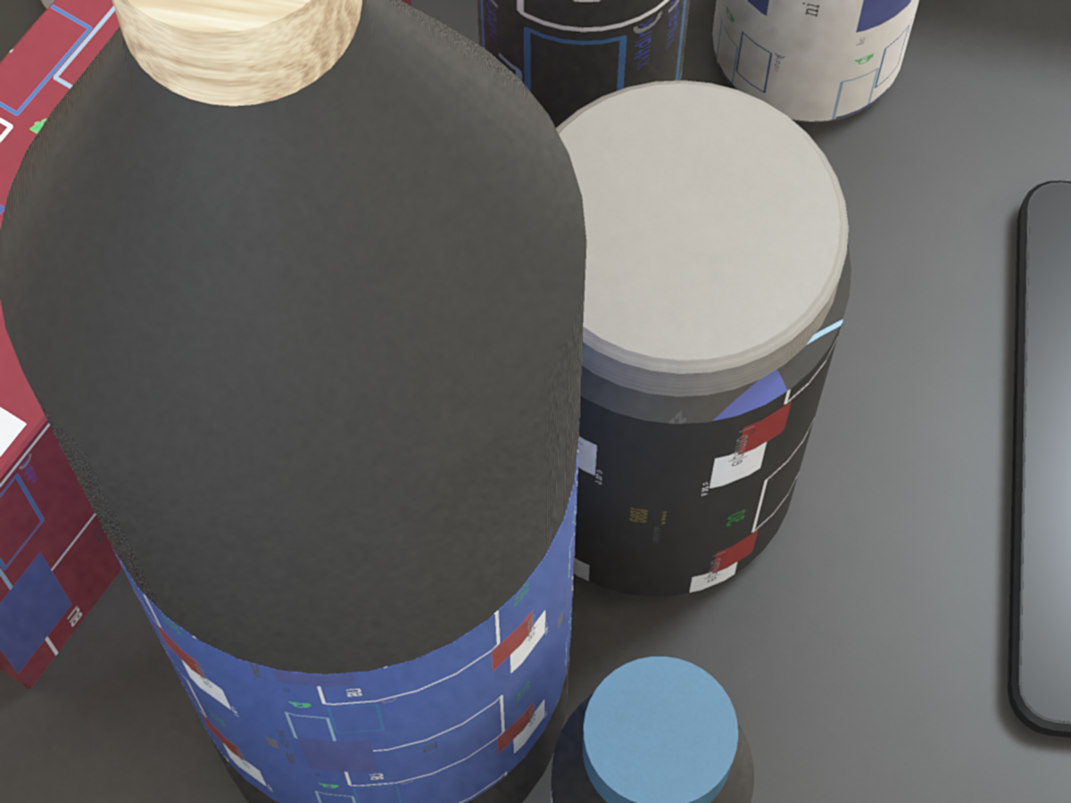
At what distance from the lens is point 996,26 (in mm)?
620

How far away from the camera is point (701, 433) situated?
0.452 m

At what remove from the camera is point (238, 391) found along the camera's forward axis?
0.299 m

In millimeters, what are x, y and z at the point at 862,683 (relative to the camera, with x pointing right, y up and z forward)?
(80, -69, 543)

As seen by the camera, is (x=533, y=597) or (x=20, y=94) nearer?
(x=533, y=597)

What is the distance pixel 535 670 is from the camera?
1.466 feet

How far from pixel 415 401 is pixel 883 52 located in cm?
30.8

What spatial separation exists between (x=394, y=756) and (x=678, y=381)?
0.093 metres

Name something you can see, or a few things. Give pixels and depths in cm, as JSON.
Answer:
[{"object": "jar", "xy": [698, 328], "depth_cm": 43.4}]

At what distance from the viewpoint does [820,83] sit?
1.918ft

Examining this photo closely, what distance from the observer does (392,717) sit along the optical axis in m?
0.413

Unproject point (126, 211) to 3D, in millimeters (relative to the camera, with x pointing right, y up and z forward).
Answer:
(-53, 25, 289)

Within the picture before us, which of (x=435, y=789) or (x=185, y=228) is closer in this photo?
(x=185, y=228)

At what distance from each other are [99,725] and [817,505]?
7.36 inches

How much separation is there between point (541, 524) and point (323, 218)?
105 millimetres

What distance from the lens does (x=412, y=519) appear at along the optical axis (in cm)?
32.6

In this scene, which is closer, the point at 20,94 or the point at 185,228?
the point at 185,228

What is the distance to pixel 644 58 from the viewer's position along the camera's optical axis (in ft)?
1.763
